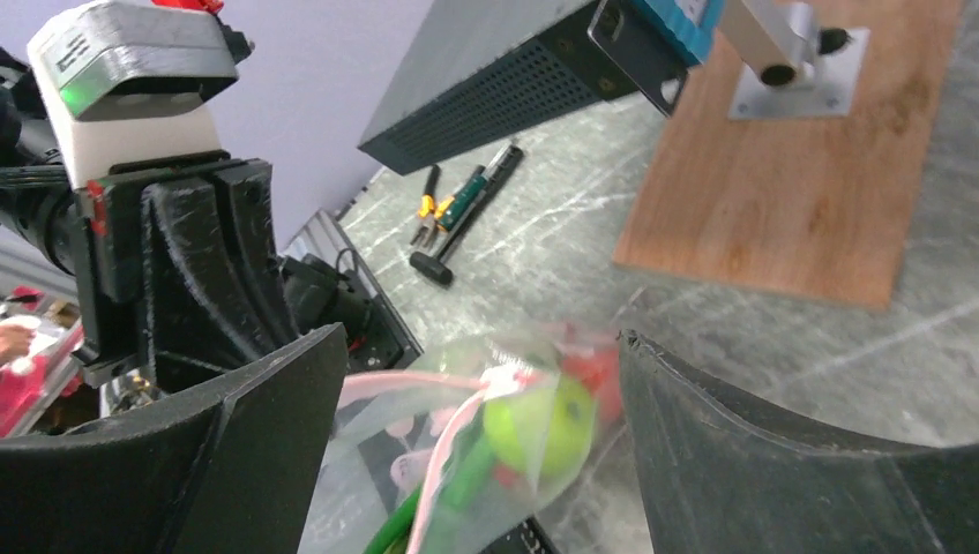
Q: Distance of the wooden board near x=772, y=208 from the gripper fingertips in metres? Roughly is fine.
A: The separation between the fingertips and the wooden board measures 0.38 metres.
